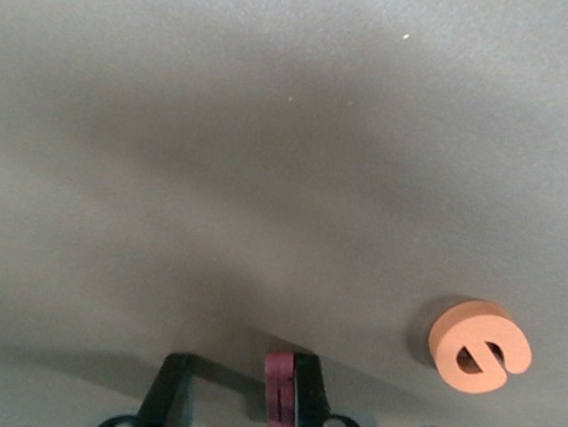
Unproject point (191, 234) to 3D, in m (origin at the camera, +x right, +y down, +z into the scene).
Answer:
(-0.025, 0.005, 0.142)

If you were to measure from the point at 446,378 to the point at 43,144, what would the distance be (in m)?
0.124

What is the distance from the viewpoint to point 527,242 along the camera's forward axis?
0.473ft

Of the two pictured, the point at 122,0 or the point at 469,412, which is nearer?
the point at 122,0

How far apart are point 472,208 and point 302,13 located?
6.7 centimetres

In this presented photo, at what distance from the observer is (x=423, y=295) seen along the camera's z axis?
0.149 metres

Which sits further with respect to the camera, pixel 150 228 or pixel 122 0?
pixel 150 228

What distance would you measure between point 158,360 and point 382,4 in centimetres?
11.4

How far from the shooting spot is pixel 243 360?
0.511 ft

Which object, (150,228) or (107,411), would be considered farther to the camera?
(107,411)

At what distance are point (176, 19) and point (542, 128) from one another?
94 millimetres

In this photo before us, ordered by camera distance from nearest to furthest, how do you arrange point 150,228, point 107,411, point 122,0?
point 122,0
point 150,228
point 107,411

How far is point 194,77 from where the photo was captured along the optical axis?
0.417 feet

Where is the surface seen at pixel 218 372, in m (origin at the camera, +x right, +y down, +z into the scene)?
(-0.019, 0.046, 0.157)

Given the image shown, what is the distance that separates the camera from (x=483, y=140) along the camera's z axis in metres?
0.134

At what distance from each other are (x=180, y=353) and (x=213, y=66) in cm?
8.2

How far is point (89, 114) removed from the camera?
0.426ft

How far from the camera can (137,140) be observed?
132 millimetres

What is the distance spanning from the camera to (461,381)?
15.1 cm

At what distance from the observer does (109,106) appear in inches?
5.09

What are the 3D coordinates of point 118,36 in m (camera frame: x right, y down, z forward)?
(-0.039, -0.042, 0.123)

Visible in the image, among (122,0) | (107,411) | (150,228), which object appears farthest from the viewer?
(107,411)

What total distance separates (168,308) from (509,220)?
0.313 ft
